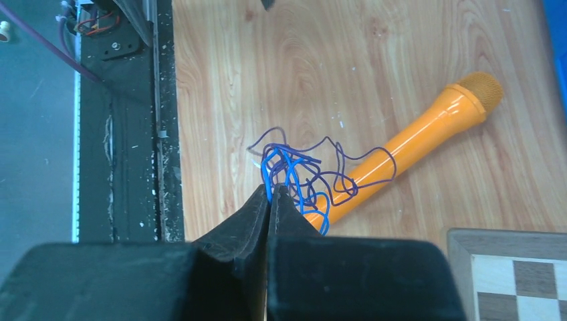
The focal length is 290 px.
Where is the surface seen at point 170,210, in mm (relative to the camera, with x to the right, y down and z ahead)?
(-145, 68, 377)

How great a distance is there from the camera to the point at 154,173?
1.251ft

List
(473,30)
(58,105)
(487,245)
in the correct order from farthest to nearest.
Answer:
1. (58,105)
2. (473,30)
3. (487,245)

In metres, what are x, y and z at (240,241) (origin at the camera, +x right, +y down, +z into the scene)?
(-0.011, 0.022, 0.077)

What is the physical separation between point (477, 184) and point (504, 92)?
0.342 feet

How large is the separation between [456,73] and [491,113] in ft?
0.186

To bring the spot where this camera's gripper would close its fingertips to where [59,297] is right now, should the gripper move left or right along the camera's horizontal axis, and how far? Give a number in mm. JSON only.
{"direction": "left", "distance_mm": 18}

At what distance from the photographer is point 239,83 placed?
0.376 m

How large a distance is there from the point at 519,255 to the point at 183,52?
1.478 feet

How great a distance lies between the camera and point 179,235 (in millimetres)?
368

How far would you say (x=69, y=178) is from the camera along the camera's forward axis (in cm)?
40.5

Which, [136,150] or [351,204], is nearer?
[351,204]

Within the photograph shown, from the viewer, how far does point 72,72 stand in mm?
436

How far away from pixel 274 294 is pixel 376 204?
0.306 m

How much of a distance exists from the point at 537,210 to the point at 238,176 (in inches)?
12.46

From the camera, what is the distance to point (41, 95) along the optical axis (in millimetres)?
442

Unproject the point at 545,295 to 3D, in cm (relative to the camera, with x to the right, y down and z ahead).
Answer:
(23.1, 11.9, 24.9)

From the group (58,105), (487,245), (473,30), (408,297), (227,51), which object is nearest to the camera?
(408,297)

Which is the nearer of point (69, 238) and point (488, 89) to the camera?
point (488, 89)

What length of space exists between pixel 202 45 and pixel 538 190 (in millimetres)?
427

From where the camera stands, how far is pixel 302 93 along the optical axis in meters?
0.354

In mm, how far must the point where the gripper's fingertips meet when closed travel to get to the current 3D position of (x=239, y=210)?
44

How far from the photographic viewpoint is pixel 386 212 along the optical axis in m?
0.311

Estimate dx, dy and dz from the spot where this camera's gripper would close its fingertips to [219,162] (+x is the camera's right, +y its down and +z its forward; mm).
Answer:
(-71, -14, 215)

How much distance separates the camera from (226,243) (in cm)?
7.5

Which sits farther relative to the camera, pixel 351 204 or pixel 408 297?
pixel 351 204

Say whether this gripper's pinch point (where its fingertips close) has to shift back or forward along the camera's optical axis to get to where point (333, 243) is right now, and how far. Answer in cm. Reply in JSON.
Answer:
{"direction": "back", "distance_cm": 11.5}
